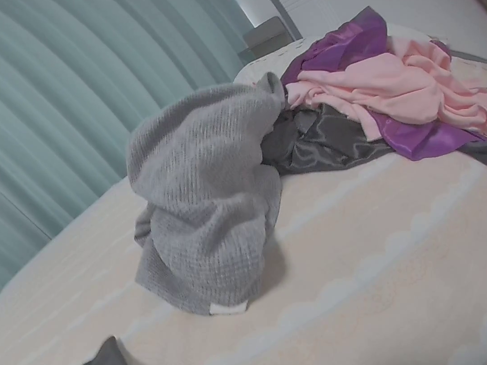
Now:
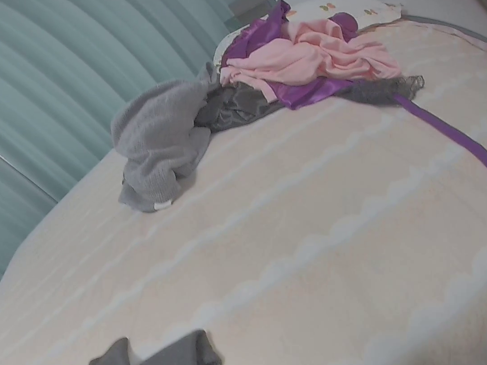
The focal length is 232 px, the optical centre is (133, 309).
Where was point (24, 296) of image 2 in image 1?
out of view
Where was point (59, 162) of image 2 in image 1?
[56, 195]
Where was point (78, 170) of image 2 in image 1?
[74, 207]
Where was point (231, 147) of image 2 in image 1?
[337, 207]
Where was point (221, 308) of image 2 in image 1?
out of view
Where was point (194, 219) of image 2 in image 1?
out of view
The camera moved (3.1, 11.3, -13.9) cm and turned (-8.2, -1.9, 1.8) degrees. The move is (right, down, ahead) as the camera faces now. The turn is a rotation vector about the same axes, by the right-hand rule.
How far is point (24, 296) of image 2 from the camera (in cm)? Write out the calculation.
Match in image 1: out of view, so can't triangulate
Depth: about 54.6 cm
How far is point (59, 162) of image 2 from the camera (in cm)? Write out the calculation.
Match in image 1: (56, 195)
Lens distortion: too large to triangulate
Depth: about 130.1 cm
